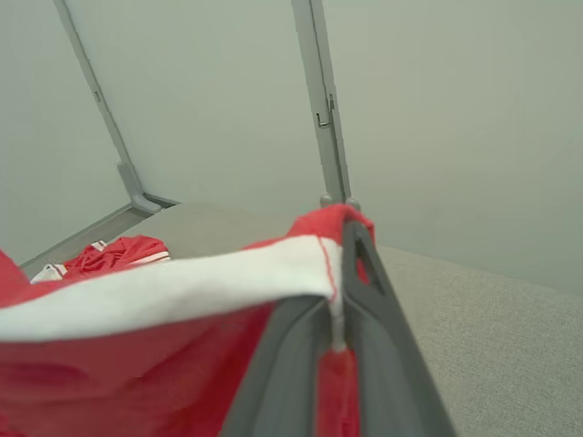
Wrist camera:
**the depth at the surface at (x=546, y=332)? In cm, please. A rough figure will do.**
About 38 cm.

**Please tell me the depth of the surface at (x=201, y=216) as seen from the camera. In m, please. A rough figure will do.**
It's about 0.73 m away.

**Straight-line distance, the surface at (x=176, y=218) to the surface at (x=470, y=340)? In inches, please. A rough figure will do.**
Looks like 21 in.

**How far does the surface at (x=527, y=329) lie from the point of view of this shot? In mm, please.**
I'd say 390 mm.

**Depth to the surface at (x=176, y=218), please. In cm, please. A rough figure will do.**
The camera is 74 cm from the surface at (x=176, y=218).

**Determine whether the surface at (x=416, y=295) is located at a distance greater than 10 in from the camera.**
Yes.

